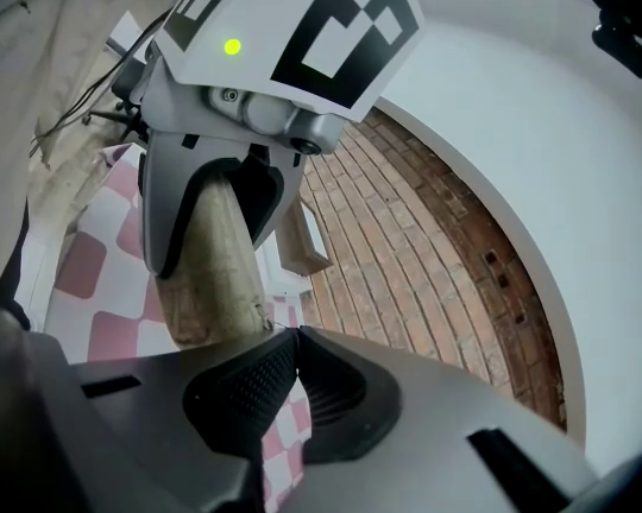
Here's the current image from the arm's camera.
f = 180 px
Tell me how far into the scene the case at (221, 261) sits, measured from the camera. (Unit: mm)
111 mm.
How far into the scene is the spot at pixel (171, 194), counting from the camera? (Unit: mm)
85 mm.
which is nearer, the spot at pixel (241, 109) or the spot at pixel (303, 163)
The spot at pixel (241, 109).
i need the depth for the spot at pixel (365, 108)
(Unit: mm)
93 mm.
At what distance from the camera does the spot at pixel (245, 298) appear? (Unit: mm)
117 mm.
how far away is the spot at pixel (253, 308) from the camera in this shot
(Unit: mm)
120 mm.
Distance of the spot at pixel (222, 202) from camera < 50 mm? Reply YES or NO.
NO.
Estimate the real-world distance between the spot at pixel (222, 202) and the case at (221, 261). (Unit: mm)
43 mm.
